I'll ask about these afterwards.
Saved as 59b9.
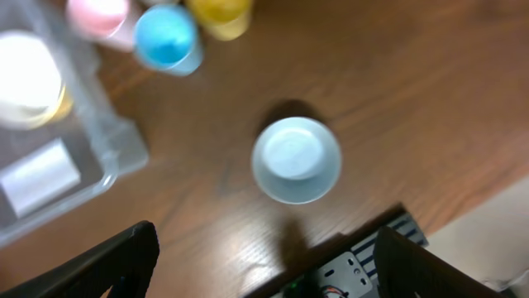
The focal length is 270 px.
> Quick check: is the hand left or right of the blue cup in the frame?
right
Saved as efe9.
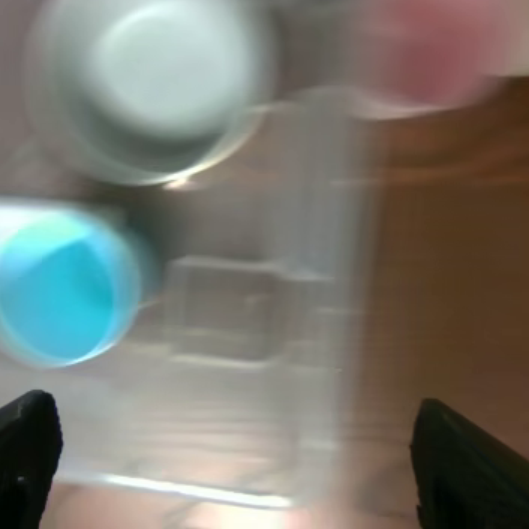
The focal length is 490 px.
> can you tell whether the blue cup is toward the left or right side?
left
